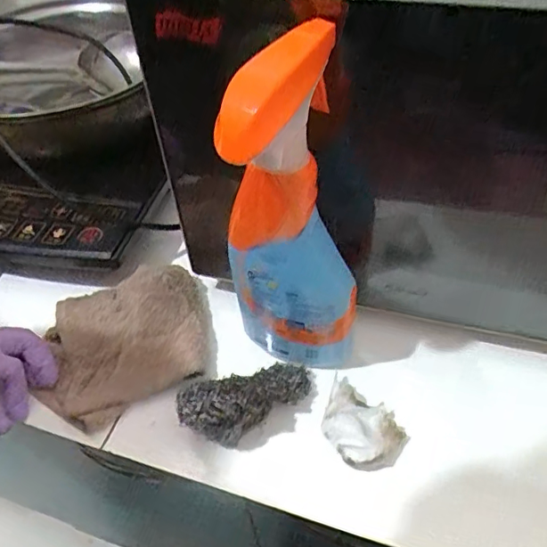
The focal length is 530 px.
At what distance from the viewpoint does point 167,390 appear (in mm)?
436

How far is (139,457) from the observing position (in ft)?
1.357

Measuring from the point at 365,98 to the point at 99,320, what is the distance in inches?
12.04

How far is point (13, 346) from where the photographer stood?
17.44 inches

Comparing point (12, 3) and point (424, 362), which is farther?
point (12, 3)

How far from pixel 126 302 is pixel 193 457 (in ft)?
0.488

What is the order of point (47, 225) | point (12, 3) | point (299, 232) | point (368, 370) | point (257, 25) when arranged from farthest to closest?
point (12, 3) > point (47, 225) > point (368, 370) > point (257, 25) > point (299, 232)

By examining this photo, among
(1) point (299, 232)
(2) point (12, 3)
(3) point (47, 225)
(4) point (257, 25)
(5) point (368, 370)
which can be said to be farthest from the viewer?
(2) point (12, 3)

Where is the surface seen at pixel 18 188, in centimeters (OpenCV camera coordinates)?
(-27.7, -9.2, 57.9)

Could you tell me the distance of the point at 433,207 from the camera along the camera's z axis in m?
0.616

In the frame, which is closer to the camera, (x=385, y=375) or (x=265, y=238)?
(x=265, y=238)

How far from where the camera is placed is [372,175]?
419mm

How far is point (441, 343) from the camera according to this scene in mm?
474

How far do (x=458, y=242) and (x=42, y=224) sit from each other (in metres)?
0.418

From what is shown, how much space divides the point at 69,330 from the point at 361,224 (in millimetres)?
281

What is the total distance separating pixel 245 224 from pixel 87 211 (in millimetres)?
260

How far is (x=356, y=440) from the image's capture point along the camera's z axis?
1.265ft

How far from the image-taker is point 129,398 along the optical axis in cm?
43.8

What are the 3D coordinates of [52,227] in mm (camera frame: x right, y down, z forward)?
(-221, -46, 532)

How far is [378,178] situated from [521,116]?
139 millimetres

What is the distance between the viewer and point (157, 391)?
0.439 m

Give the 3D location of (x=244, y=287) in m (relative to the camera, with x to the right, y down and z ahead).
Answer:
(-0.022, 0.011, 0.406)

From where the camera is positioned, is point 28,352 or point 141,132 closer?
point 28,352
